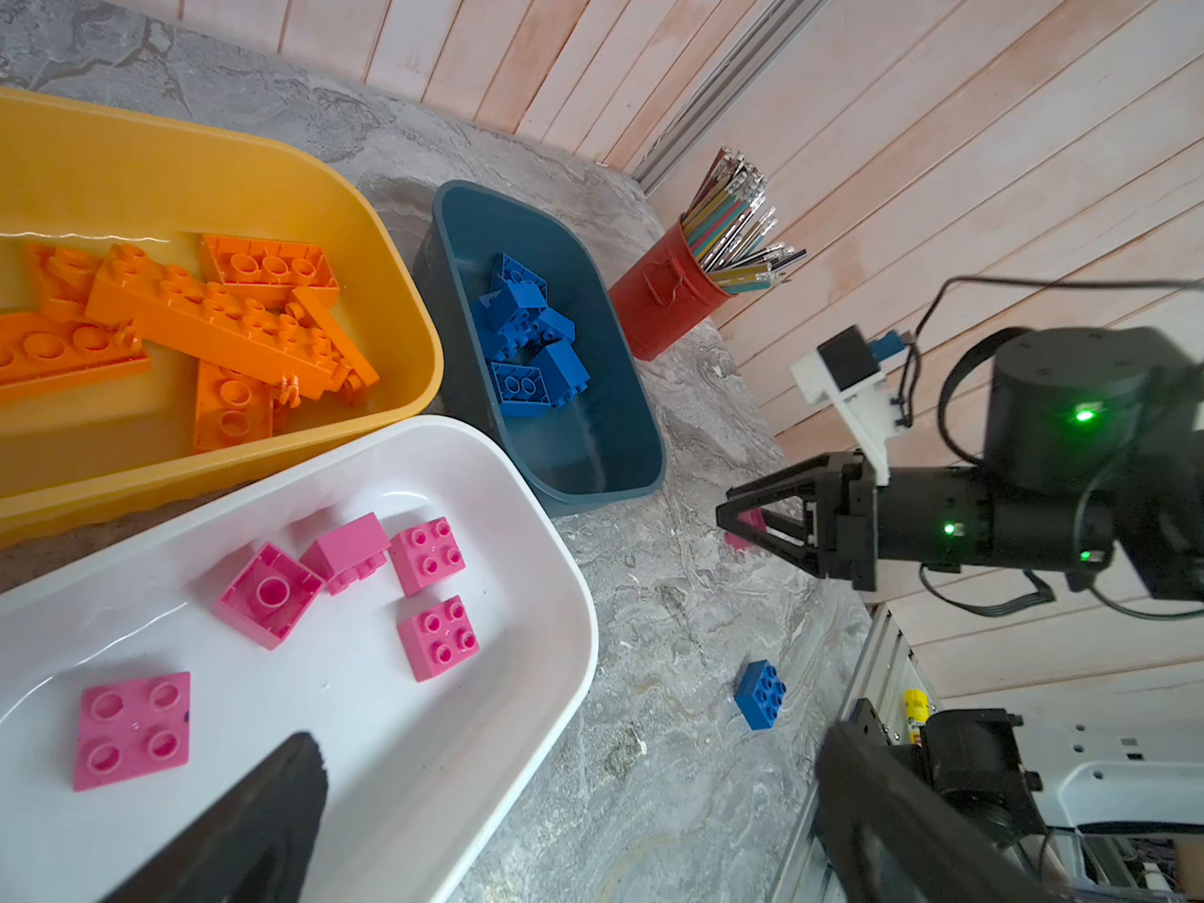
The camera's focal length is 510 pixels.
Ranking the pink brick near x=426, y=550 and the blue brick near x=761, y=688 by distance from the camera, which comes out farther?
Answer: the blue brick
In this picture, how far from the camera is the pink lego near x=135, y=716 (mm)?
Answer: 186 mm
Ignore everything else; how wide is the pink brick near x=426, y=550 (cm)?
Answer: 3.5 cm
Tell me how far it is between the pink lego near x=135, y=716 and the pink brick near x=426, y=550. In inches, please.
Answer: 5.3 in
